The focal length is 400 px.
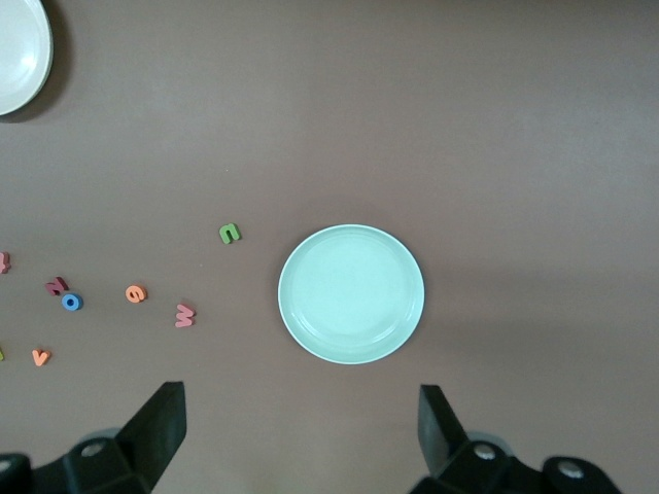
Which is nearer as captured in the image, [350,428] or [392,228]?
[392,228]

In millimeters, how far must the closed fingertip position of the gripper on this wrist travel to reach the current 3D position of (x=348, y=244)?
389

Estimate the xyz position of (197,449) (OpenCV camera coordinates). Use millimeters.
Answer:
(-214, 319, 628)

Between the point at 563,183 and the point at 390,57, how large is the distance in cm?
28.2

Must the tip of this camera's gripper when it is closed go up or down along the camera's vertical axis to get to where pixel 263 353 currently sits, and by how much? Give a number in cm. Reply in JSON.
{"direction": "down", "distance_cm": 9.6}

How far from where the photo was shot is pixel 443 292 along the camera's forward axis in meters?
0.56

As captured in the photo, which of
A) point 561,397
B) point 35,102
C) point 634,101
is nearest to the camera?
point 634,101

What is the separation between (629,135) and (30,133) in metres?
0.80

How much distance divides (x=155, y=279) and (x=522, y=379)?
1.819 ft

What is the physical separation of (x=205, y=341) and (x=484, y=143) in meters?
0.48

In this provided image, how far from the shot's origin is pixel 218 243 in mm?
562

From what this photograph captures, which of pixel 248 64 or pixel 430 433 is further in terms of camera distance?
pixel 248 64

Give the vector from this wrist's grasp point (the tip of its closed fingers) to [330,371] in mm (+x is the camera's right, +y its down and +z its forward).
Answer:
(8, 122, 427)

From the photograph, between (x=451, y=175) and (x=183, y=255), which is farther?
(x=183, y=255)

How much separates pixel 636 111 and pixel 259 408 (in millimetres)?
661

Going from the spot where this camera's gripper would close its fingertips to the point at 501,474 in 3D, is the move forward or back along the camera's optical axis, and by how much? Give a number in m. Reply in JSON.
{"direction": "back", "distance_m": 0.067}

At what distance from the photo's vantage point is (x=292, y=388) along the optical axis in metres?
0.60

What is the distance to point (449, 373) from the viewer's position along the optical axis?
58.3 cm

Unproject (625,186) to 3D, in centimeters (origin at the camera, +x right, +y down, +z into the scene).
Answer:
(38.9, -8.2, 52.3)

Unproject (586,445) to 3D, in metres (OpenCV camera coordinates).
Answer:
(0.383, 0.296, 0.595)

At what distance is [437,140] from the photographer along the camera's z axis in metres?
0.52

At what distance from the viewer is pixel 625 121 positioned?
50.8cm

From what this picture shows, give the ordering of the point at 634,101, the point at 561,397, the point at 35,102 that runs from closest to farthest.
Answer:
the point at 634,101 → the point at 35,102 → the point at 561,397

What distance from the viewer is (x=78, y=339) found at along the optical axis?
0.60 m

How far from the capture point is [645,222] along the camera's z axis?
1.740ft

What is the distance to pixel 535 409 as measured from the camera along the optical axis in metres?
0.59

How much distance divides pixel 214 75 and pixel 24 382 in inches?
21.86
